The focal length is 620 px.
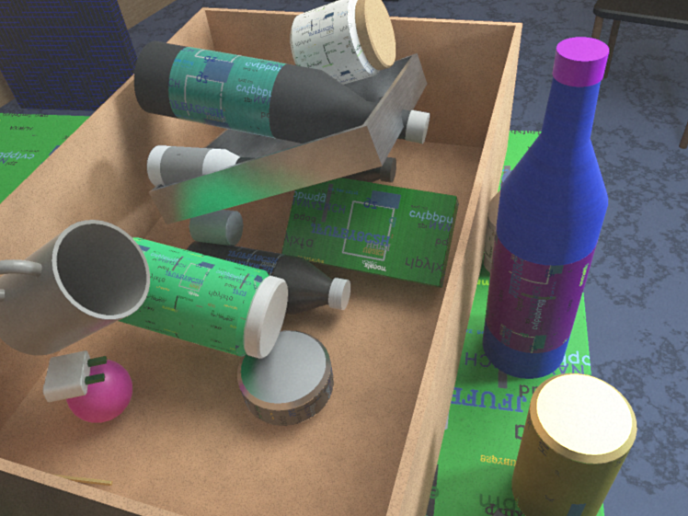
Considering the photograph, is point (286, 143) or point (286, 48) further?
point (286, 48)

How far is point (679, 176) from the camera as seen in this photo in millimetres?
2146

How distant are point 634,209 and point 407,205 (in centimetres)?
169.0

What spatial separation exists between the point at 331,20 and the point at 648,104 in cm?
220.6

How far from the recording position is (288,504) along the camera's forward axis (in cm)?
49.7

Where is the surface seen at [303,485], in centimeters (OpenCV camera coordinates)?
(-3.3, 18.7, 50.7)

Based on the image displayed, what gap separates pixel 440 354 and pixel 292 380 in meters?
0.19

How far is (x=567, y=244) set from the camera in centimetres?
44.1

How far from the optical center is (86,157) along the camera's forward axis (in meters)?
0.62

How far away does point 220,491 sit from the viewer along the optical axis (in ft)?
1.67

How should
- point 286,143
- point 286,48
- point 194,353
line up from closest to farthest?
point 194,353 < point 286,143 < point 286,48

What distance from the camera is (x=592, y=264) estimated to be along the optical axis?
1.90m

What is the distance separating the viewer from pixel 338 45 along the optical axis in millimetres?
660

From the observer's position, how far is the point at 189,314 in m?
0.52

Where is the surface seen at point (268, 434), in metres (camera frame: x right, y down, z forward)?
(-0.067, 0.156, 0.542)

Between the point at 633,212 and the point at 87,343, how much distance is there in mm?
1874

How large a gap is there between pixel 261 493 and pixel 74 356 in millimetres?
200

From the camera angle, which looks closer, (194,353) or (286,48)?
(194,353)

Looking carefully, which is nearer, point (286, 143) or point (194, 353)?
point (194, 353)

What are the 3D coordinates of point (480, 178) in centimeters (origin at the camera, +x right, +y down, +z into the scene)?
(11.1, -6.4, 50.2)

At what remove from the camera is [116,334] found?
638mm

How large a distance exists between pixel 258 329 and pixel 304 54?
332 millimetres

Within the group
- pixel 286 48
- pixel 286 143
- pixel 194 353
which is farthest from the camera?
pixel 286 48
